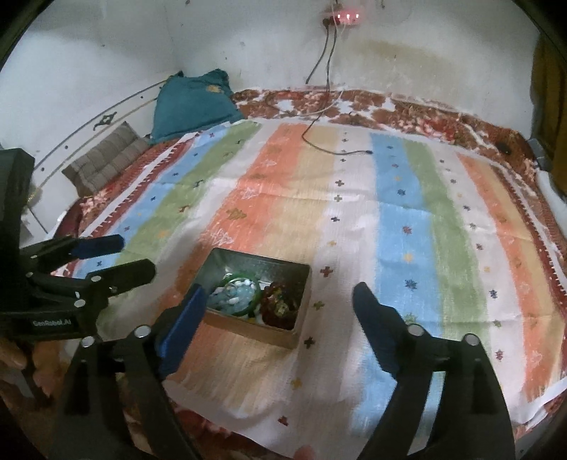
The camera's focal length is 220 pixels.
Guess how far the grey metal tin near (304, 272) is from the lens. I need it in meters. About 0.27 m.
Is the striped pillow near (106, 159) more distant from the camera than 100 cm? No
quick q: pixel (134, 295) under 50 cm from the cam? Yes
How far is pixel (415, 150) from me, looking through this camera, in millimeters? Maybe 561 mm.
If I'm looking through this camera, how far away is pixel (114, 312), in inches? 11 in or so.
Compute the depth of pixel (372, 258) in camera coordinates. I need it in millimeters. Approximately 327 mm.
